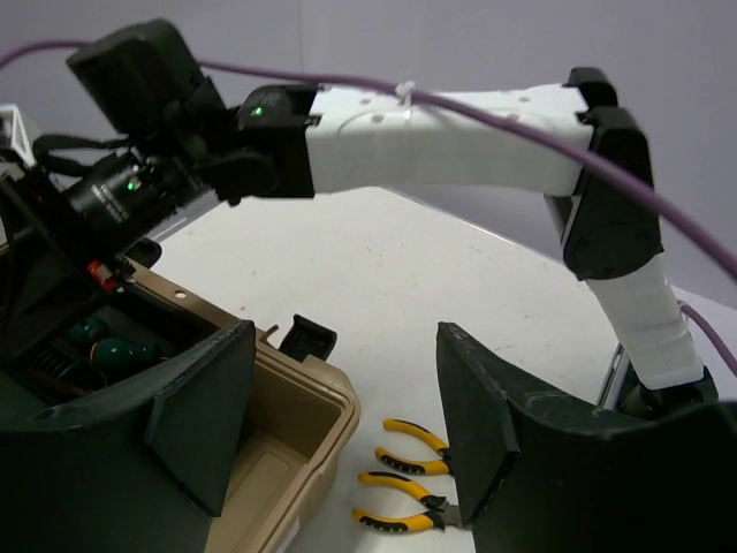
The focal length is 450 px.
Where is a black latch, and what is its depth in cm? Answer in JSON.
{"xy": [308, 339], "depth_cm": 47.9}
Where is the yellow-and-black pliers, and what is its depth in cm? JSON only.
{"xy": [441, 515], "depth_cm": 47.4}
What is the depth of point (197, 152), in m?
0.300
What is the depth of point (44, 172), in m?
0.293
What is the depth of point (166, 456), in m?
0.084
